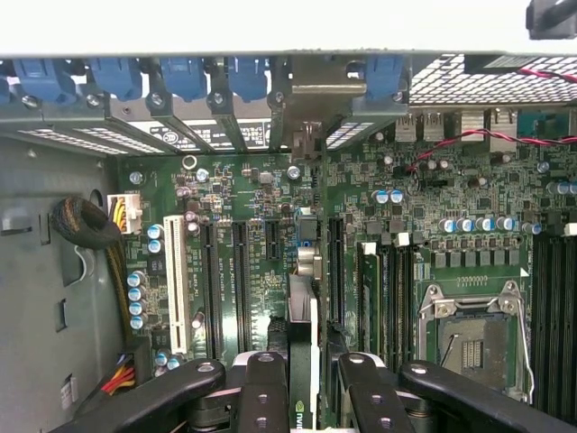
Question: Check whether the motherboard located at (224, 203) lies at a greater depth than the blue latches located at (185, 77). Answer yes or no.
Answer: Yes

Question: Not the pixel distance, the real one: how far is pixel (501, 124) from pixel (125, 304)? Tell me briefly.
Answer: About 0.256 meters apart.

Question: Camera distance of pixel (114, 200)? Tell me briefly.
Answer: Around 0.200 meters.

Question: How far off is the blue latches located at (185, 77) from the motherboard located at (224, 203)? Answer in a sentence.
Answer: They're about 0.129 meters apart.

Question: What depth does the camera see pixel (391, 179) at? Answer in a sentence.
Answer: It's about 0.234 meters away.

Question: In this picture, how far from the camera is pixel (413, 154)? Answer in a sentence.
Answer: The depth is 0.232 meters.

Question: Along the viewing direction, how far away is pixel (270, 234)? Tell me briefly.
Answer: Around 0.227 meters.

